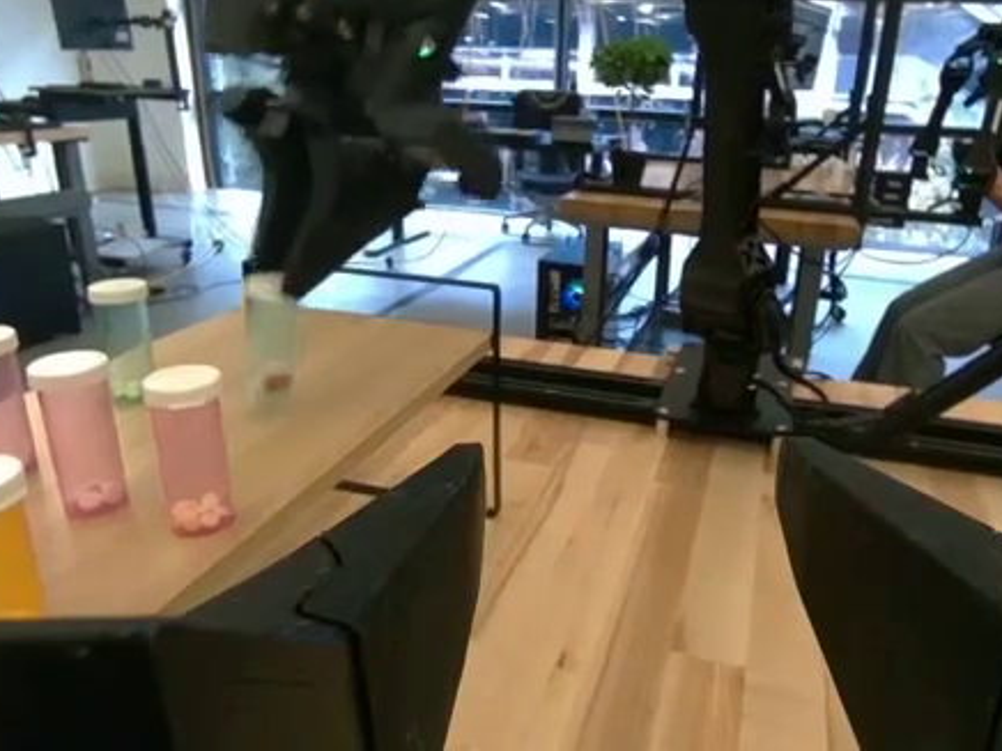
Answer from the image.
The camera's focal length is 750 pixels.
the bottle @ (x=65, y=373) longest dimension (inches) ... 2.6
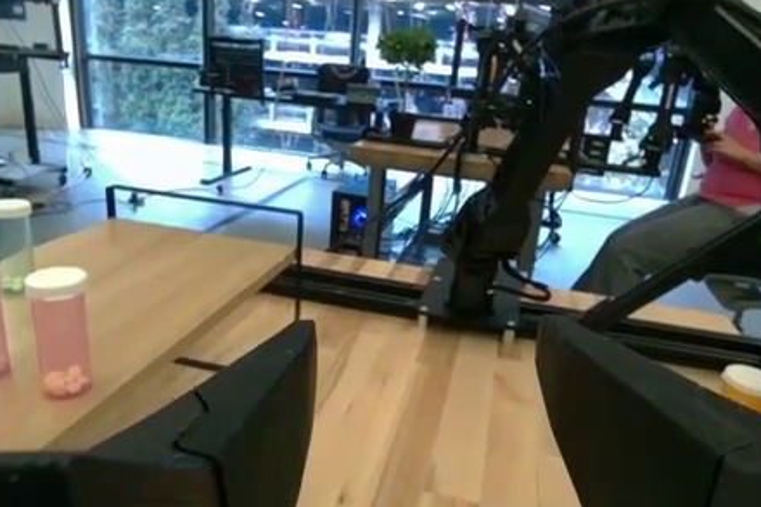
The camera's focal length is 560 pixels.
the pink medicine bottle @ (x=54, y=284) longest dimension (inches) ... 2.6
